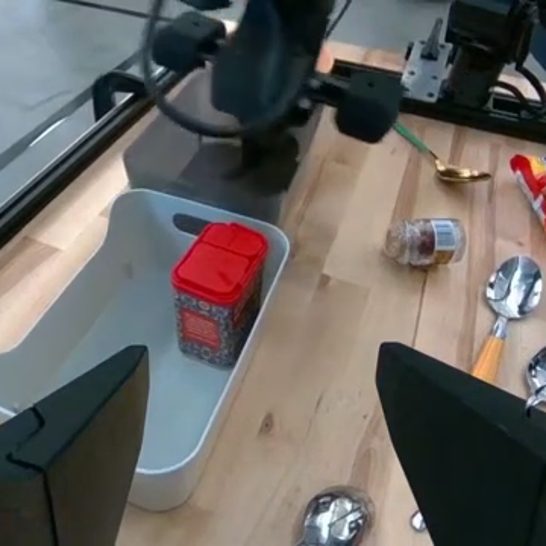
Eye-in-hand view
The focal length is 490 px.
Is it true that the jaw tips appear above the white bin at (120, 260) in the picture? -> no
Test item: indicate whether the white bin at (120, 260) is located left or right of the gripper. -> left
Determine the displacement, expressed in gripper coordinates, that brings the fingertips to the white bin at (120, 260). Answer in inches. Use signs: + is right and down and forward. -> (-3.7, 2.6, 11.1)
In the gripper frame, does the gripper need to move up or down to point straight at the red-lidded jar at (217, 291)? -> down
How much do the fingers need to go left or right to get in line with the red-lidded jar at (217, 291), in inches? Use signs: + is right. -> -0.5
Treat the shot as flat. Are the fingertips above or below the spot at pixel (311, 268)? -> below
